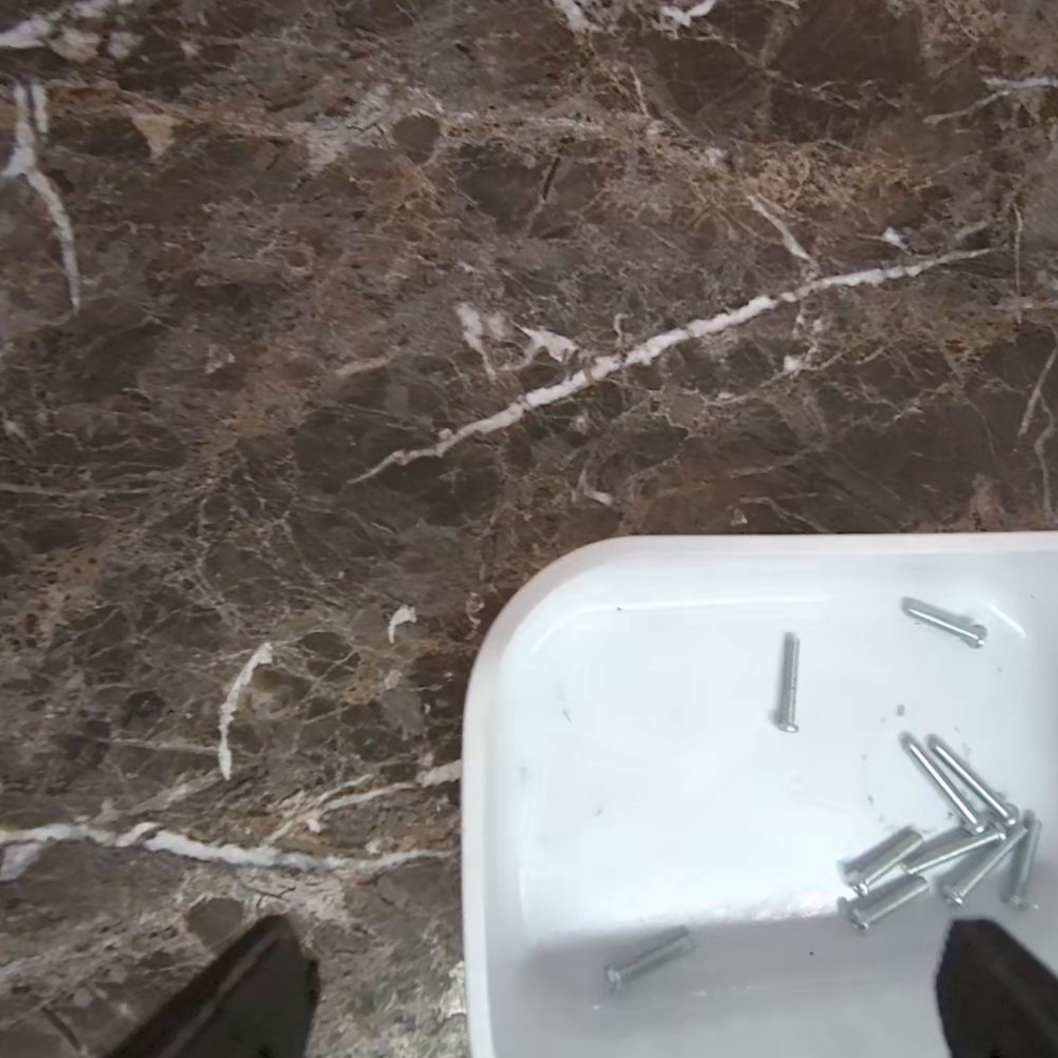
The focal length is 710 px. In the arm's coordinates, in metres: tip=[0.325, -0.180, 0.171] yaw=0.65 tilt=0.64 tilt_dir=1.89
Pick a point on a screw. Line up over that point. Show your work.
Screw: at (918, 611)
Spot straight below the gripper: (522, 773)
Error right in the picture ≈ 0.155 m
Error up in the picture ≈ 0.054 m
Picture right, in the arm's axes = (cos(yaw), sin(yaw)) = (cos(0.65), sin(0.65)) = (0.796, 0.605)
Picture up, in the arm's axes = (-sin(yaw), cos(yaw)) = (-0.605, 0.796)
Move = error right * picture right + error up * picture up = 0.155 * (0.796, 0.605) + 0.054 * (-0.605, 0.796) = (0.091, 0.137) m
Target = tip + move = (0.325, -0.180) + (0.091, 0.137) = (0.416, -0.043) m
Length of the move = sqrt(0.091^2 + 0.137^2) = 0.164 m
Lined up before moving (within 0.02 m)? 0.164 >= 0.02, so no
